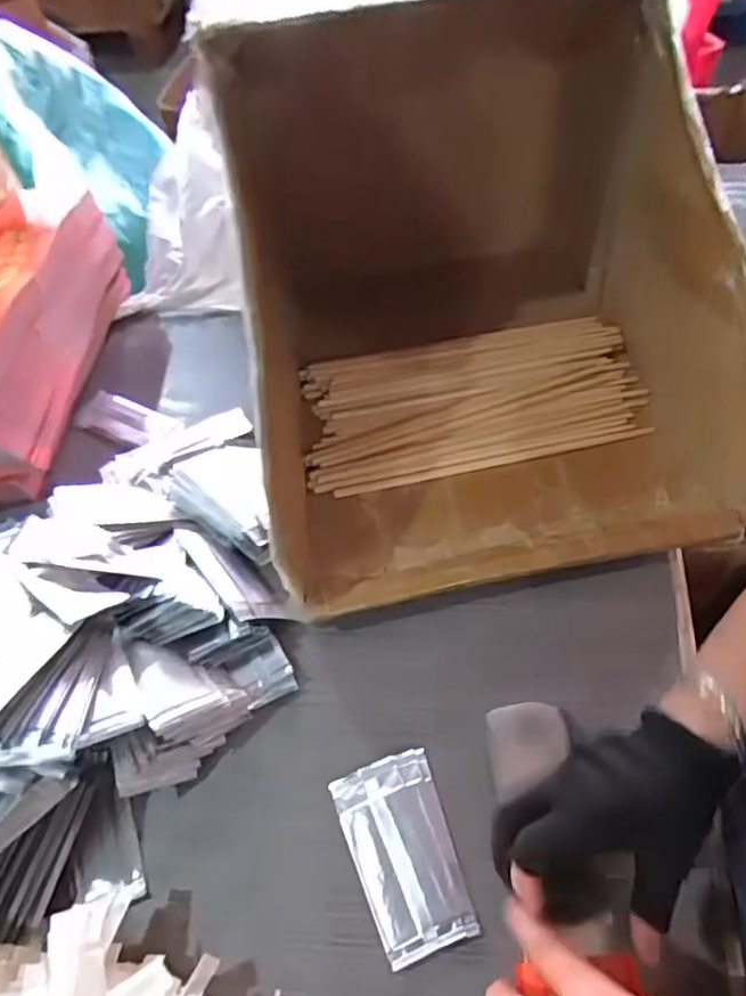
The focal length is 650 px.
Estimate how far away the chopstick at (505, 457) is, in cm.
58.3
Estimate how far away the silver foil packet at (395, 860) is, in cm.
42.5
